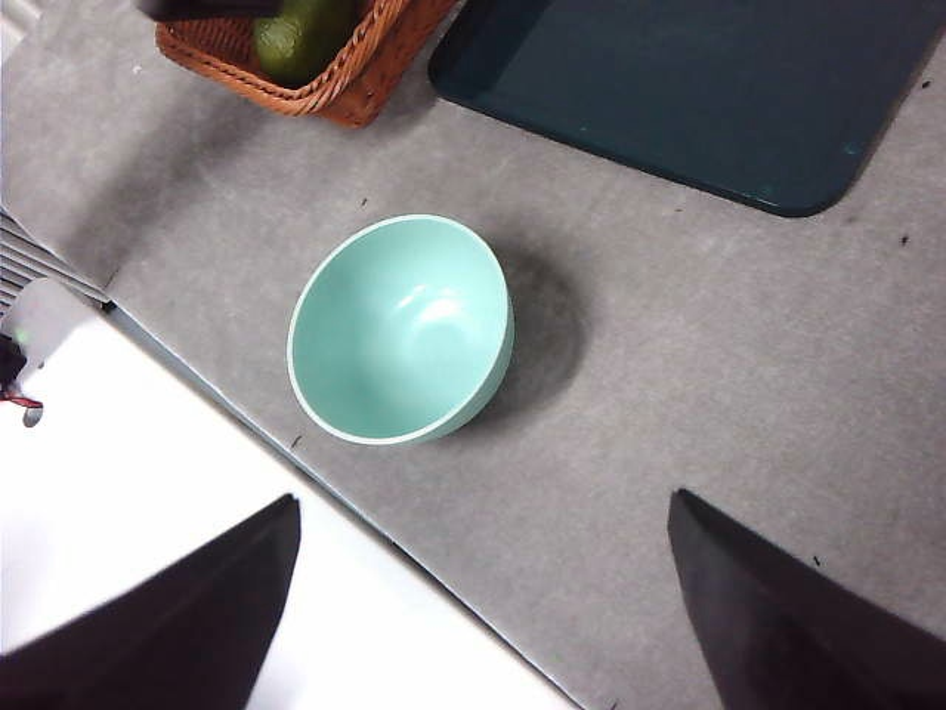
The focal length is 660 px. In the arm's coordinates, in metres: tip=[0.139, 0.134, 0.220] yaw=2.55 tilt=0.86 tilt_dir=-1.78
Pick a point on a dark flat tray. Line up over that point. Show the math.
Dark flat tray: pixel (695, 76)
Going straight down, the gripper lands at: (664, 590)
Gap right in the picture ~ 0.045 m
Gap up in the picture ~ 0.264 m
Picture right, in the arm's axes = (cos(yaw), sin(yaw)) = (cos(2.55), sin(2.55)) = (-0.830, 0.558)
Picture up, in the arm's axes = (-sin(yaw), cos(yaw)) = (-0.558, -0.830)
Move = gap right * picture right + gap up * picture up = 0.045 * (-0.830, 0.558) + 0.264 * (-0.558, -0.830) = (-0.185, -0.194) m
Goal = tip + move = (0.139, 0.134) + (-0.185, -0.194) = (-0.046, -0.060) m
Distance to move = sqrt((-0.185)**2 + (-0.194)**2) = 0.268 m
Lined up to begin with (within 0.02 m)? 0.268 >= 0.02, so no
